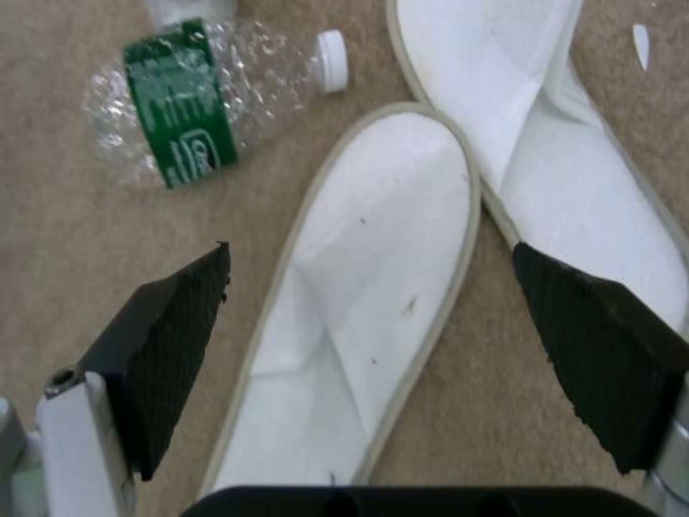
**open gripper how much for the green label?**
2.0 inches

